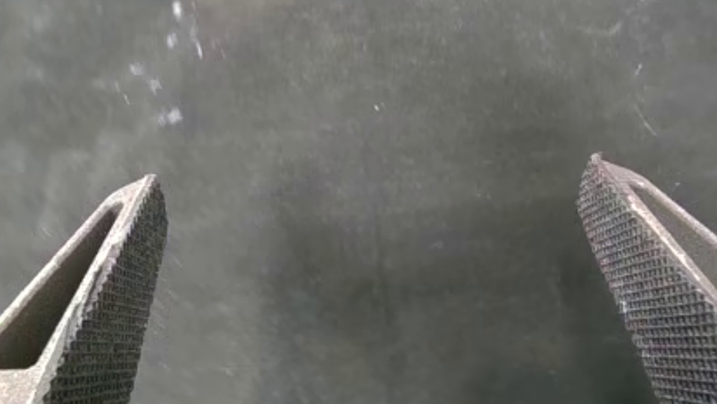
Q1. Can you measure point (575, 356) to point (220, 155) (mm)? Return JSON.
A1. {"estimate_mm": 143}

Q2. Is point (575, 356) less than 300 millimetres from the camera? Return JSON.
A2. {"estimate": true}

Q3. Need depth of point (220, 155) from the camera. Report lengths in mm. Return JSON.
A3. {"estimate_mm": 215}

